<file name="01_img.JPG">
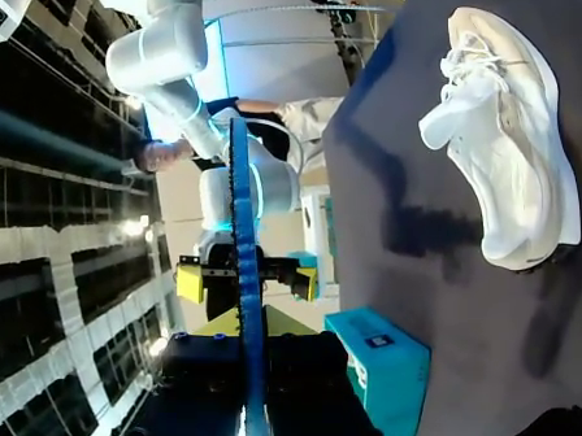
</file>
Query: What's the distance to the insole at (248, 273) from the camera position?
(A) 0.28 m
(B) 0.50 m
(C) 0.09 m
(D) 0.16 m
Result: (C)
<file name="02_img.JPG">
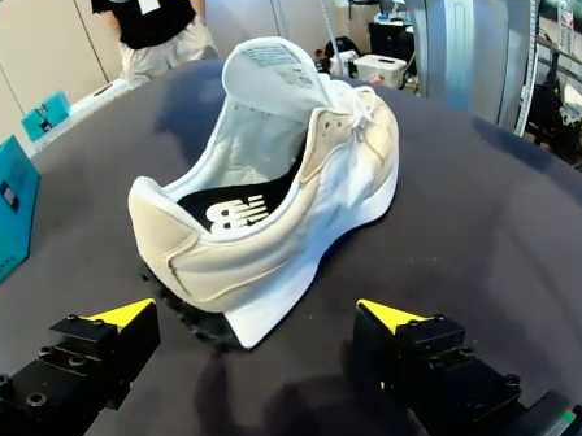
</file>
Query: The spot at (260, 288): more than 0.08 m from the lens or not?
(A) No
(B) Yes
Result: (B)
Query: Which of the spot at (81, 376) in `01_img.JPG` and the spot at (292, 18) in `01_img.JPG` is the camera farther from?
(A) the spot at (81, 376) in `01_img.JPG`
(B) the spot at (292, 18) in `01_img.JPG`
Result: (A)
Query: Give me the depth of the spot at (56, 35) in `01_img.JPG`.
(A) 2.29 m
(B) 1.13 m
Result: (A)
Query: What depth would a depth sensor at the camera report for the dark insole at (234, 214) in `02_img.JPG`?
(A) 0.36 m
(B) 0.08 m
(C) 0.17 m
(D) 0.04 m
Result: (C)
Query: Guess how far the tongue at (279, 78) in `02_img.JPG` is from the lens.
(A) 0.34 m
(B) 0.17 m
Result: (B)
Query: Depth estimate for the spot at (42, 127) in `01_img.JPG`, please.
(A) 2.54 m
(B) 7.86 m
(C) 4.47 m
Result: (A)
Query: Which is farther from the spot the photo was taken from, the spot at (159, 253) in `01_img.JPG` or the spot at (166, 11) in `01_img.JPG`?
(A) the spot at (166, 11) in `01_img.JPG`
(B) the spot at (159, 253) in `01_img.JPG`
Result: (B)
